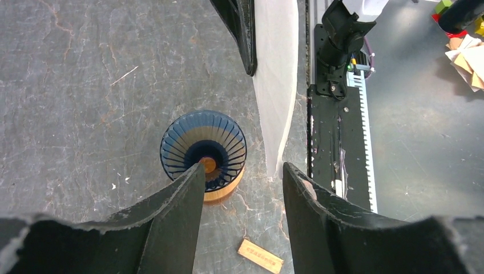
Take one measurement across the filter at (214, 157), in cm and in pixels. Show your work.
Real span ~ 9.8 cm
Edge pixels: (168, 127), (241, 175)
Span in pixels = sqrt((241 - 168)**2 + (175 - 127)**2) = 87 px
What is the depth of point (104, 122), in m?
0.474
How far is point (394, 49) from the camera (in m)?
0.609
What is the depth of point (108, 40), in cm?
54.1
